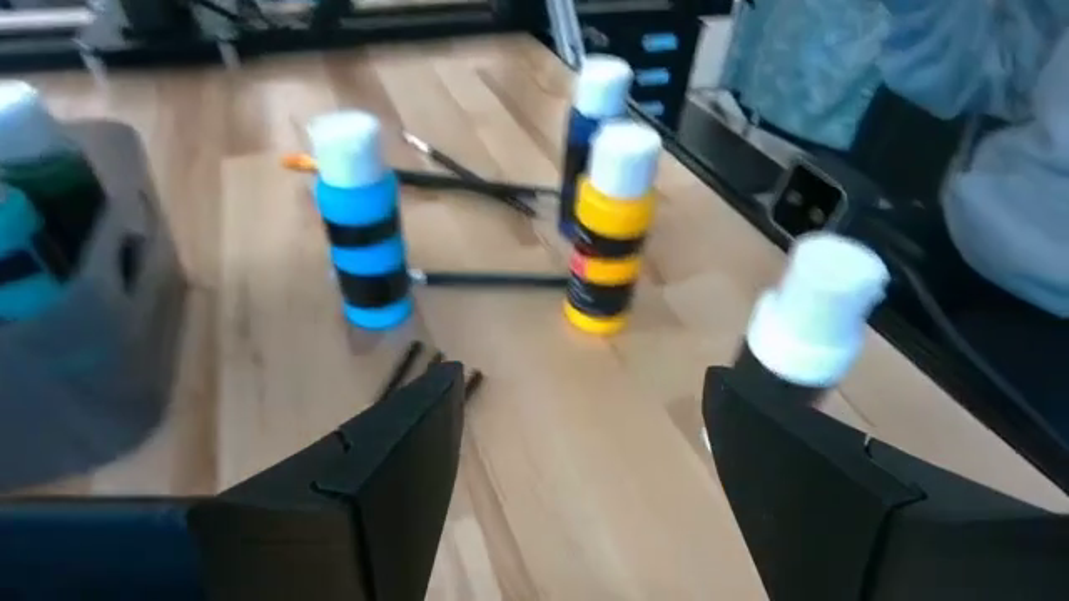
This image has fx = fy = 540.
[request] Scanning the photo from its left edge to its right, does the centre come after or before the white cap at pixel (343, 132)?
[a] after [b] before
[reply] a
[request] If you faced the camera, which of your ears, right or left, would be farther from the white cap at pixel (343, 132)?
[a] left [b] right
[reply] a
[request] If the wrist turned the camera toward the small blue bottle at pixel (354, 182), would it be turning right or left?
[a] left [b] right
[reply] a
